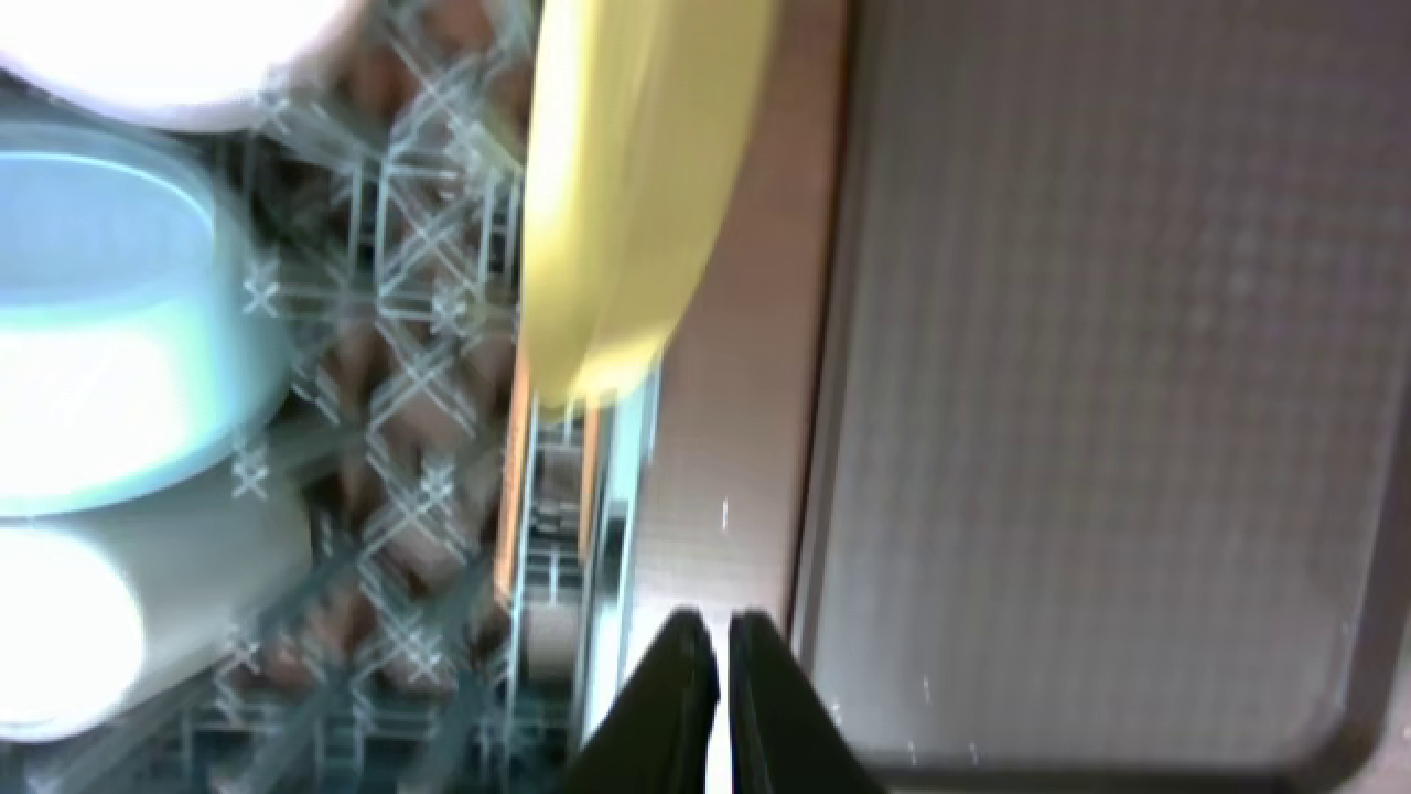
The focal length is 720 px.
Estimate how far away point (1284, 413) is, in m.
0.335
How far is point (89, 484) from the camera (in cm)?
19.4
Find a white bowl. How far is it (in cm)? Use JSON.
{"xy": [144, 371], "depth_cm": 19.4}
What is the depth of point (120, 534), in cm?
20.0
